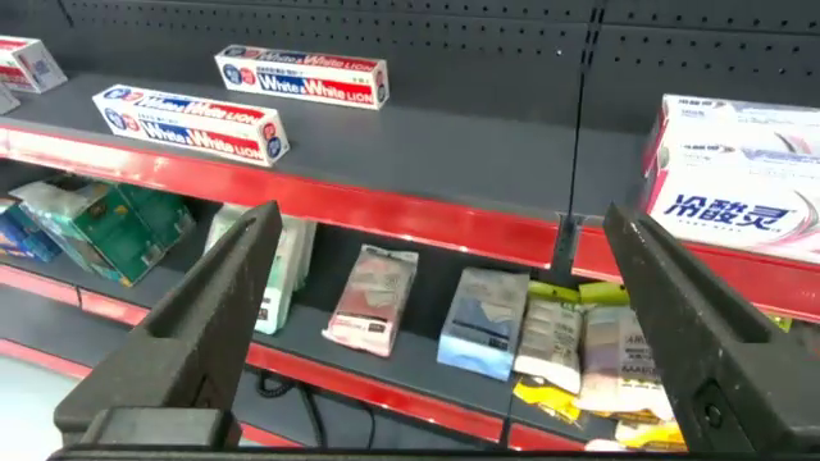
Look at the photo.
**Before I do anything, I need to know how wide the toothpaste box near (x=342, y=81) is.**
The toothpaste box near (x=342, y=81): about 5.0 centimeters.

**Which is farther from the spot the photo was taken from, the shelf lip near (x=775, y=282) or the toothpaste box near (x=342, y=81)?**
The toothpaste box is more distant.

